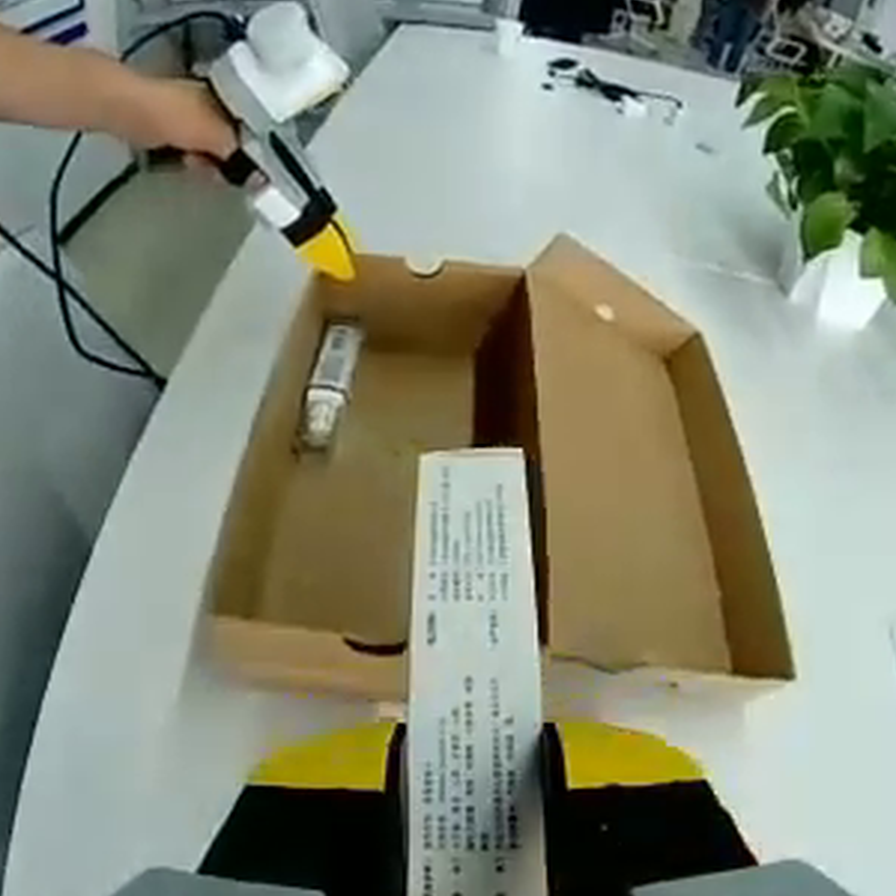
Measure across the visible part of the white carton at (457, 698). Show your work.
Physical size ≈ 2.6 cm
Edges: (410, 698), (539, 698)
Size in the image = 539 - 410 = 129 px
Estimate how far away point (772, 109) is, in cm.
56.8
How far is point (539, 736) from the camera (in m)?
0.115
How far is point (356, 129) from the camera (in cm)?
82.3
